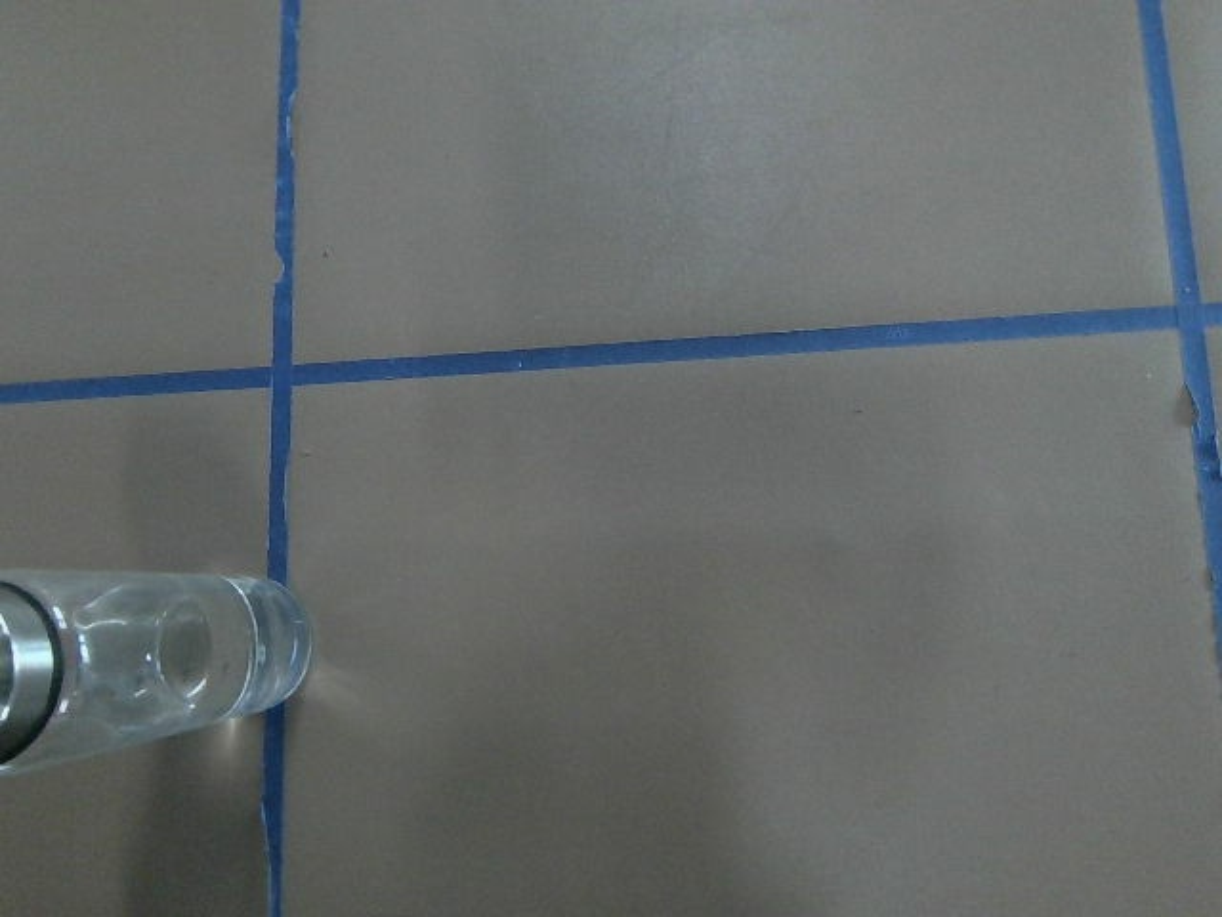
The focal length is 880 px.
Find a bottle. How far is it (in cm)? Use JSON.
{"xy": [117, 660], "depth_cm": 27.9}
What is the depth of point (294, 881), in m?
0.386
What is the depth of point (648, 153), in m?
0.411
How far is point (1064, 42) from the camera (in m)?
0.397
